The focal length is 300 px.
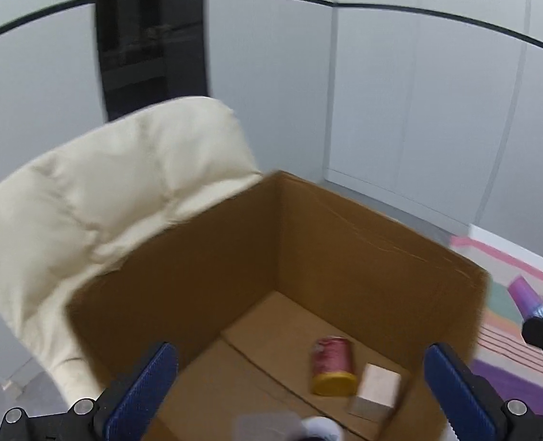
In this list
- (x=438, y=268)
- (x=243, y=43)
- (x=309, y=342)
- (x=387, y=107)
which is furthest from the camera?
(x=387, y=107)

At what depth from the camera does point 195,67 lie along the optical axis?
34.32 inches

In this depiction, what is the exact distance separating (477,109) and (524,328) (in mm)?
1223

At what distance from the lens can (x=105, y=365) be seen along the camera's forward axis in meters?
0.243

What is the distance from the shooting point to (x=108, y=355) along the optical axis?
0.802 ft

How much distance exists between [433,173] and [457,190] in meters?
0.143

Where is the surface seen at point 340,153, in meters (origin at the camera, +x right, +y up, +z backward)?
(0.379, 0.382, -1.595)

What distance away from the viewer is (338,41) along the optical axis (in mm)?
1279

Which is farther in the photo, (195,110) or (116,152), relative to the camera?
(195,110)

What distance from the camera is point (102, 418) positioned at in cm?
5.6

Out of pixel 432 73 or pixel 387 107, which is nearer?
pixel 432 73

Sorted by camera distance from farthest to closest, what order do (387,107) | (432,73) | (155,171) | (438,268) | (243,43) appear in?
(387,107) > (432,73) > (243,43) > (155,171) > (438,268)

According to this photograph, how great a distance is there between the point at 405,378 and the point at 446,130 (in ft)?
3.795

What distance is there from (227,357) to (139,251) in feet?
0.717

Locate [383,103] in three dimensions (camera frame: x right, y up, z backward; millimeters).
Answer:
(525, 583, -1278)

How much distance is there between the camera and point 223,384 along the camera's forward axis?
13.65 inches

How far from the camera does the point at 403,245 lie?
29.1 centimetres

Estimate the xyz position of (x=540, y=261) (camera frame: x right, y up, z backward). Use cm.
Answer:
(61.7, -7.1, -46.2)

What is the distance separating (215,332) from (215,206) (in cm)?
19.5

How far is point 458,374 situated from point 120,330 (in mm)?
288

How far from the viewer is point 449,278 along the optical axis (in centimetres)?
26.3

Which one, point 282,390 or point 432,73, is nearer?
point 282,390

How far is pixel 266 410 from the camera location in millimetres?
318
